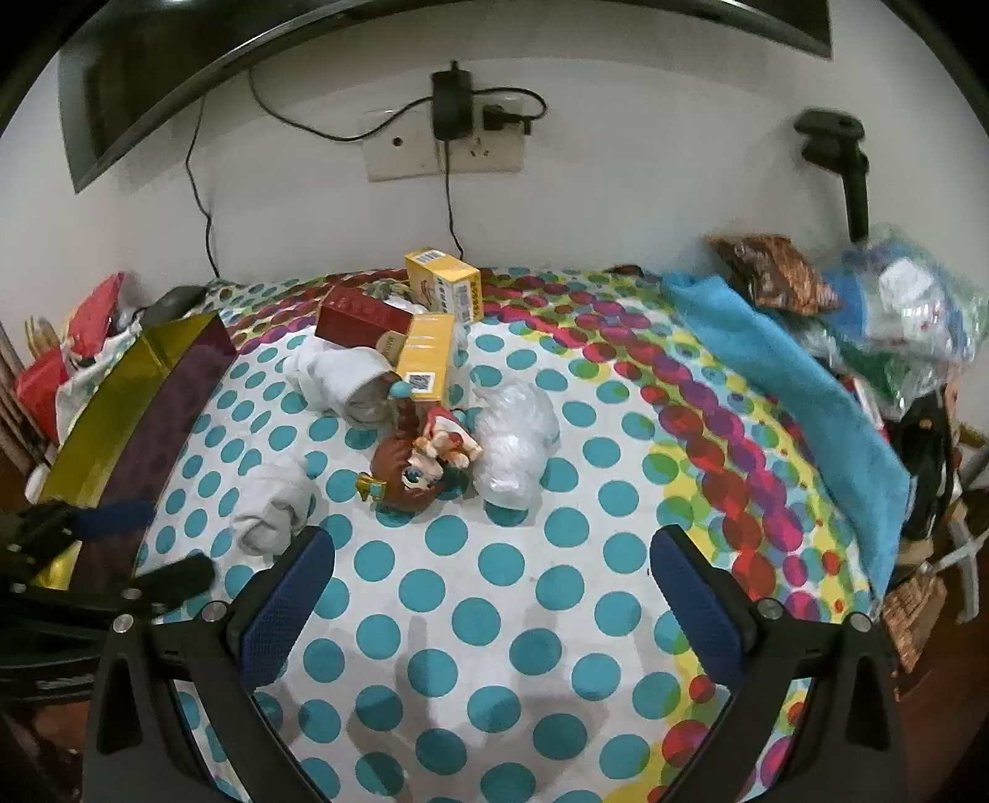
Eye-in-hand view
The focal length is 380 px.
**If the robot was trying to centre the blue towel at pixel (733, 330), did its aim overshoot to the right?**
No.

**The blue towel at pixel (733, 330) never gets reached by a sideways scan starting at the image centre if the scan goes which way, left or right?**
Left.

